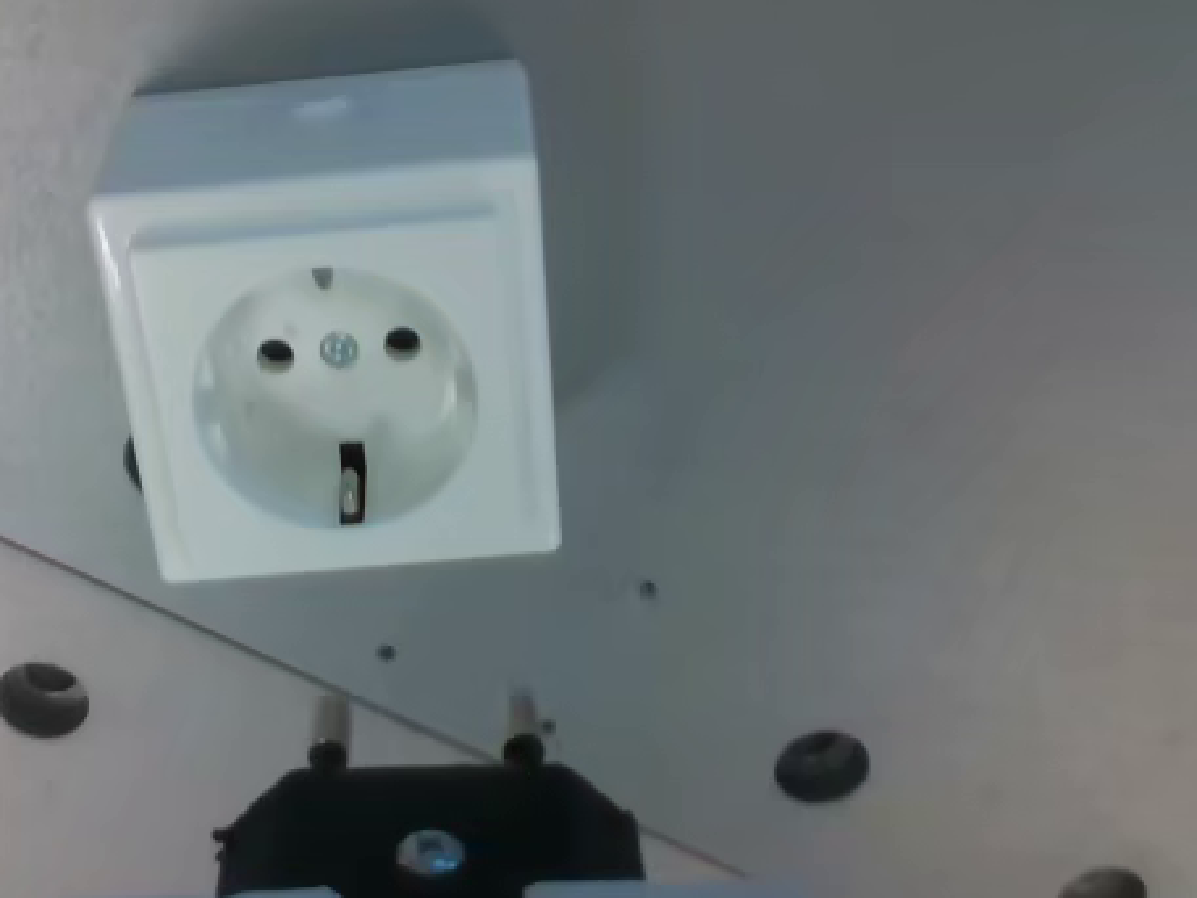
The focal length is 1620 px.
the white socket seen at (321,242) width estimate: 5.8 cm
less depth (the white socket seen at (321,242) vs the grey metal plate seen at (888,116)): The white socket
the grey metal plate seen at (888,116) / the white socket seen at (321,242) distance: 9.9 cm
